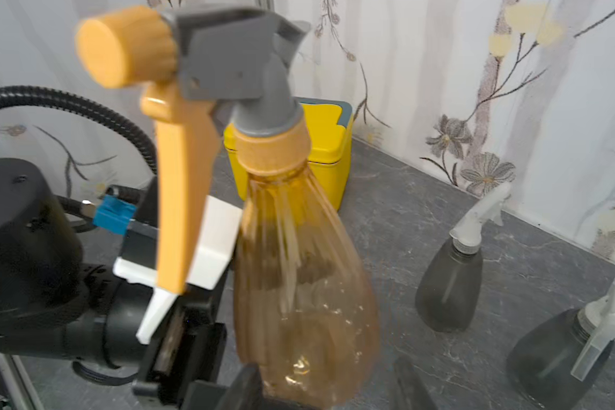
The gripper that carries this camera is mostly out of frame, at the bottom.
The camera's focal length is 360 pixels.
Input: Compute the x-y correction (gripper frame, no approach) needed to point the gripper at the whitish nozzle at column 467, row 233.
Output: Right 0.172 m / down 0.157 m.
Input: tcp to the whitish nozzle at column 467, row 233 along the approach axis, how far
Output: 0.296 m.
